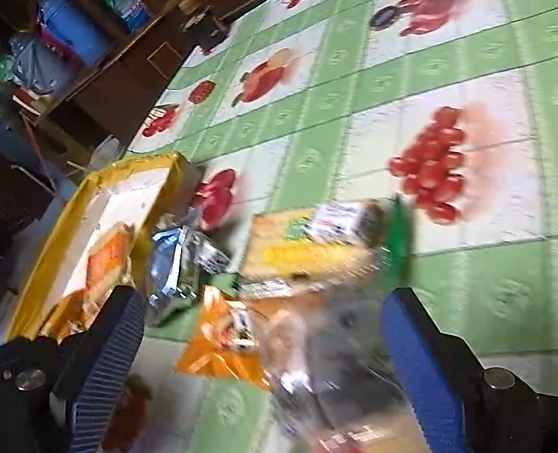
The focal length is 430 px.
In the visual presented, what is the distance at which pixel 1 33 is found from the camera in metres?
1.79

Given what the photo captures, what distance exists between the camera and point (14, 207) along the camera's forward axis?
3.39 metres

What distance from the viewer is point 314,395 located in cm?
18.2

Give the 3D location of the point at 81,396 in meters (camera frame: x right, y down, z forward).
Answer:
(-0.039, 0.035, 0.076)

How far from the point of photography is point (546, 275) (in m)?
0.18

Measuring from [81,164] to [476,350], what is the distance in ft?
7.78

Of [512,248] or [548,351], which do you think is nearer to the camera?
[548,351]

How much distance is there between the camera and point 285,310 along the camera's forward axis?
0.724 feet

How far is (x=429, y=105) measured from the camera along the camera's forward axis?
28.9 cm

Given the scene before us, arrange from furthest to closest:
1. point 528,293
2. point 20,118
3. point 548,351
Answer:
1. point 20,118
2. point 528,293
3. point 548,351

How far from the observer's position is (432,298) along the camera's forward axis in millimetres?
213

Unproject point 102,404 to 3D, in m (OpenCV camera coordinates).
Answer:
(-0.039, 0.041, 0.086)

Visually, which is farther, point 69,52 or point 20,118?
point 20,118

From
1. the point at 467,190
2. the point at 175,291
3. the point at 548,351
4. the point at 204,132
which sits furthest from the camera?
the point at 204,132

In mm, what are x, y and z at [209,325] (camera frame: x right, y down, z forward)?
(-45, 65, 276)

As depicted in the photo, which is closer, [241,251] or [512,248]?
[512,248]

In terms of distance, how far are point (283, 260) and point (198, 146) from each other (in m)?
0.27

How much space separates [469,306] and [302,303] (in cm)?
8.4

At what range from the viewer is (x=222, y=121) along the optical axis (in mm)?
481

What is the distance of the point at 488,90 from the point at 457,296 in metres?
0.15

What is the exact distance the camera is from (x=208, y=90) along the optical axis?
0.55 metres

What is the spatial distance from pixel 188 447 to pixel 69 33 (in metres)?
1.76

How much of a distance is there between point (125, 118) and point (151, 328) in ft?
5.26
